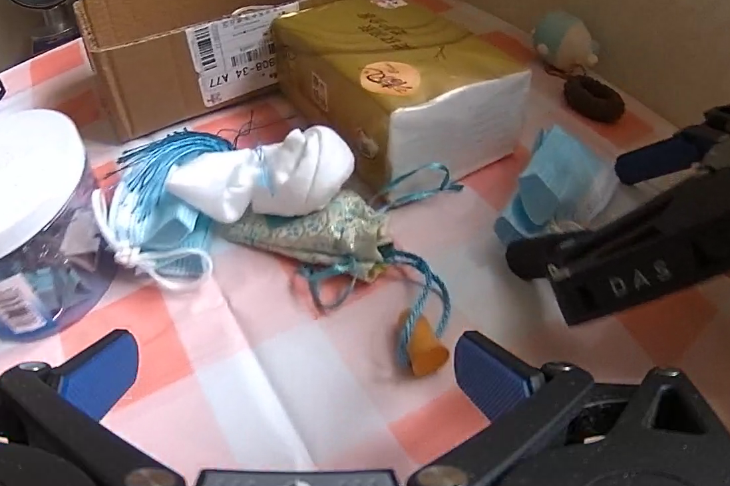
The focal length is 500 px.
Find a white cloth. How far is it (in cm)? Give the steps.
Location: (293, 177)
Edges: (187, 202), (353, 157)
Size in the image = sqrt((353 - 187)^2 + (202 - 157)^2) = 172 px
True size: about 7.5 cm
Distance from the camera = focal length * true size / size in the image = 500 * 7.5 / 172 = 21.8 cm
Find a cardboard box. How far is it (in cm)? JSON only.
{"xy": [163, 39], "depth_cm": 27.4}
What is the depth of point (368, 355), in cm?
19.3
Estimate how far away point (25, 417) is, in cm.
7.5
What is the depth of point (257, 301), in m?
0.217
